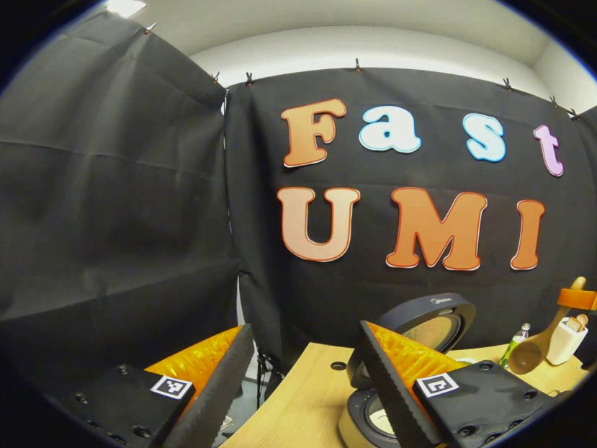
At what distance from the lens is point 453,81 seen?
656 mm

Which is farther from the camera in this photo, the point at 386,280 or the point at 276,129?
the point at 276,129

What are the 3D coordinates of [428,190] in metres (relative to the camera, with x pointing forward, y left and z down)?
(0.720, -0.464, -0.138)

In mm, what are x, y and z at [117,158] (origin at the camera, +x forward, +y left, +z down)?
(454, 486, -201)

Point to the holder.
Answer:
(565, 341)

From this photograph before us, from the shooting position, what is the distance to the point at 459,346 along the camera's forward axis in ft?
2.15

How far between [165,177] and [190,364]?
72.3 cm

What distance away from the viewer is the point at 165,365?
0.264 feet

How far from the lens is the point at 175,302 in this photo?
634mm

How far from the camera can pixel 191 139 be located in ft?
2.52

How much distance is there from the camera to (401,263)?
0.76 m

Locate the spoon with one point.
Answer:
[531, 350]

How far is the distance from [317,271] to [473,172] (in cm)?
76.4

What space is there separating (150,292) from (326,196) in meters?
0.71

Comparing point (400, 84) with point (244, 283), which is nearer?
point (400, 84)

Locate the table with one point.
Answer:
[300, 426]

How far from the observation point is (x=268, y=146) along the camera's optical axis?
94.2cm

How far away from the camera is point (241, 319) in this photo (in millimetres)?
1052

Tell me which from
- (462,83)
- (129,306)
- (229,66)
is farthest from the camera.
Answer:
(229,66)

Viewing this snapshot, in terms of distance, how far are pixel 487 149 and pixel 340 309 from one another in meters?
0.95
